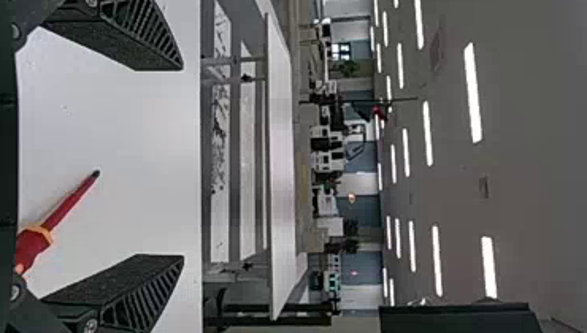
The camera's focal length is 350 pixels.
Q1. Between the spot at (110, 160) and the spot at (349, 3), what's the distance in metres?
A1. Roughly 12.5 meters

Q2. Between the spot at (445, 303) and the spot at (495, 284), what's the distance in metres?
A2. Roughly 2.4 meters

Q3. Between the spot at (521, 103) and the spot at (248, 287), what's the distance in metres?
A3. Roughly 3.2 meters

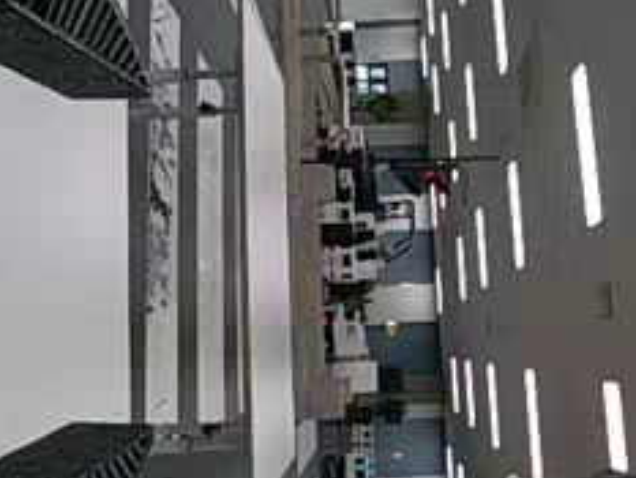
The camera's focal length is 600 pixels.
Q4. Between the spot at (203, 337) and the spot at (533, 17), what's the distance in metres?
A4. Roughly 4.7 meters

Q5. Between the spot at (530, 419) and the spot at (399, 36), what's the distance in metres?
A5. Roughly 6.5 meters

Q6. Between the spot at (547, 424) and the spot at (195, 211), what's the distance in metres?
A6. Roughly 4.4 meters

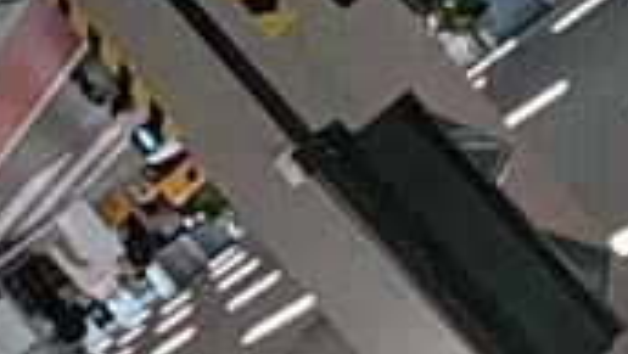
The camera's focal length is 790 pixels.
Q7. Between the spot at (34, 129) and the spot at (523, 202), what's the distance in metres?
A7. Roughly 3.2 meters

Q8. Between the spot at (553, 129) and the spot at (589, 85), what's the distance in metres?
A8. Roughly 0.9 meters

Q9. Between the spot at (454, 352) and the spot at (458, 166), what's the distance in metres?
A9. Roughly 1.2 meters

